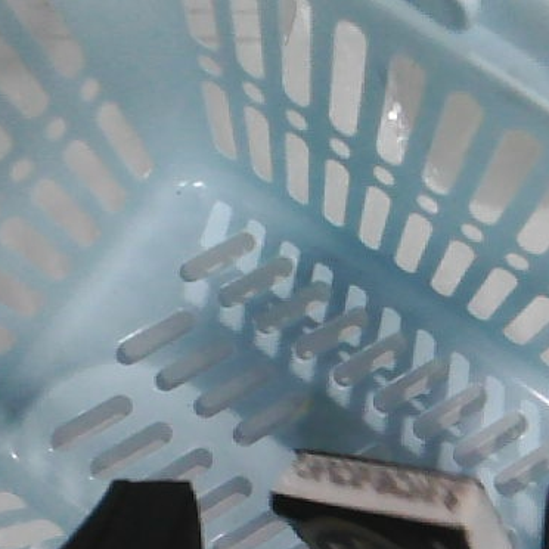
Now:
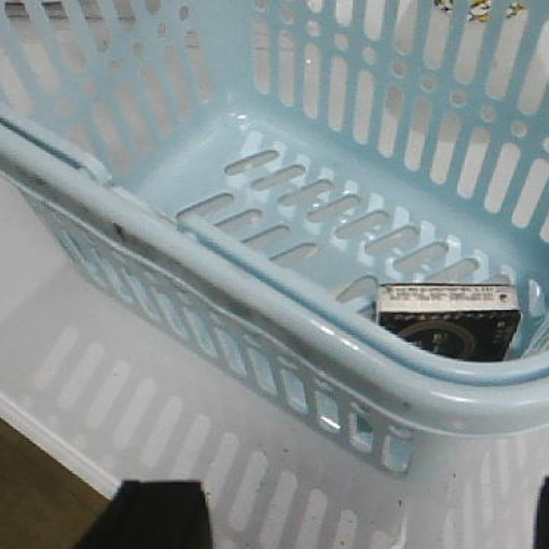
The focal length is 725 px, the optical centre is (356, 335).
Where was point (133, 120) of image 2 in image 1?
[33, 251]
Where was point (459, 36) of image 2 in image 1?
[535, 209]
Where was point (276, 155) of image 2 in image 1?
[252, 243]
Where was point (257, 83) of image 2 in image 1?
[219, 144]
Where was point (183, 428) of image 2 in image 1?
out of view
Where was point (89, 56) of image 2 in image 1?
out of view
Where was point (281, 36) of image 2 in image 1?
[249, 111]
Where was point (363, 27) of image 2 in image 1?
[377, 147]
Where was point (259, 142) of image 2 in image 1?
[226, 221]
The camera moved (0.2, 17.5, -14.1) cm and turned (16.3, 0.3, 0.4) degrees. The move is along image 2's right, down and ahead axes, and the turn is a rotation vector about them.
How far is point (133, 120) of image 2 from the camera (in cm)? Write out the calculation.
Same point in image 1: (33, 251)
Lens distortion: small
Corrected for the turn = (33, 251) rotated by (-16.3, -0.3, -0.4) degrees = (26, 461)
Parallax in y = 461 - 120 = 341 px
Pixels from centre = 461 - 335 = 126 px
Depth = (focal length · move down - pixels from centre · move ahead) / parallax = (725 · 17.5 - 126 · (-14.1)) / 341 = (12687.5 - (-1776.6)) / 341 = 14464.1 / 341 = 42.4 cm
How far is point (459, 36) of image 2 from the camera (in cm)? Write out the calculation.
Same point in image 1: (535, 209)
Lens distortion: small
Corrected for the turn = (535, 209) rotated by (-16.3, -0.3, -0.4) degrees = (529, 416)
Parallax in y = 416 - 36 = 380 px
Pixels from centre = 416 - 335 = 81 px
Depth = (focal length · move down - pixels from centre · move ahead) / parallax = (725 · 17.5 - 81 · (-14.1)) / 380 = (12687.5 - (-1142.1)) / 380 = 13829.6 / 380 = 36.4 cm
